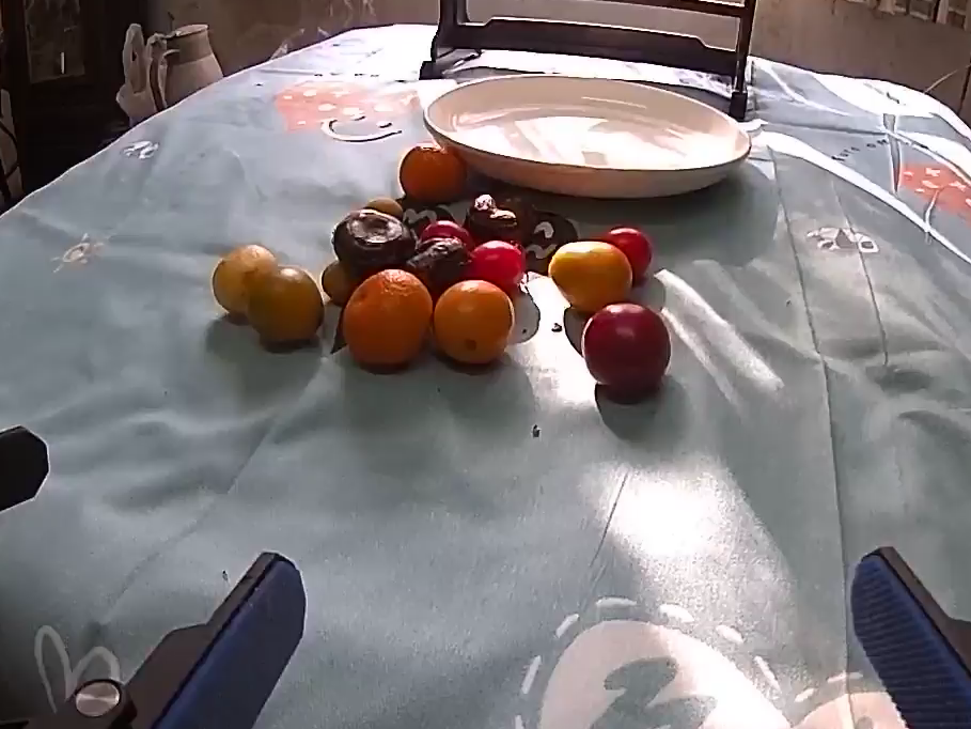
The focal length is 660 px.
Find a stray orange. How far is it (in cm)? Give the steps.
Location: (473, 311)
Opposite edges: (473, 279), (473, 363)
Size in the image = 363 - 279 = 84 px
Actual size ≈ 3.9 cm
Distance = focal length × actual size / size in the image = 660 × 3.9 / 84 = 30.6 cm
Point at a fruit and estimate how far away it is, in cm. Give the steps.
Location: (385, 321)
Opposite edges: (375, 368), (396, 269)
Size in the image = √((396 - 375)² + (368 - 269)²) = 101 px
Actual size ≈ 4.5 cm
Distance = focal length × actual size / size in the image = 660 × 4.5 / 101 = 29.4 cm
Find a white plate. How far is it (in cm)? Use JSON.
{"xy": [580, 137], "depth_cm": 52.8}
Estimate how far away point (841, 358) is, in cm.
31.9
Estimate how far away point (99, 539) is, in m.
0.19
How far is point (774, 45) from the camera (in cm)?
118.5
